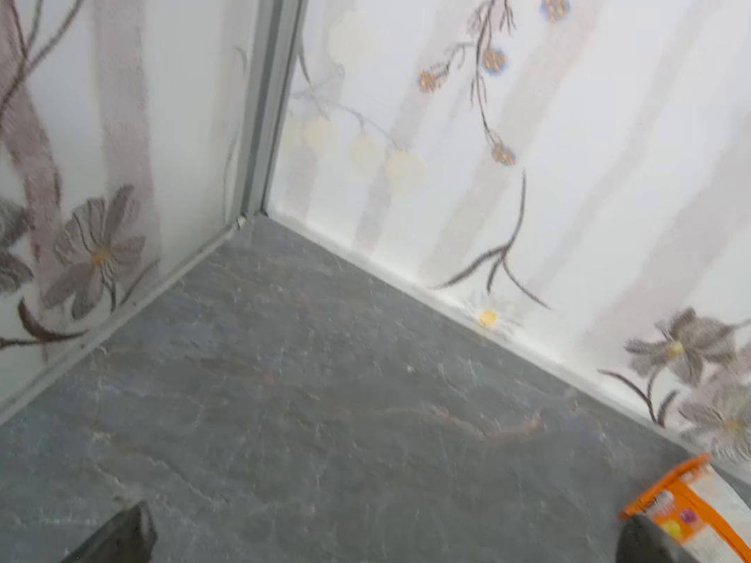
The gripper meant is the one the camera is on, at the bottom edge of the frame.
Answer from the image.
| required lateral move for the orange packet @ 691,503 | Right. |
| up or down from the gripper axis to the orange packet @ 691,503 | Down. |
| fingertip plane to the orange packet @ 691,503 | 0.220 meters. |
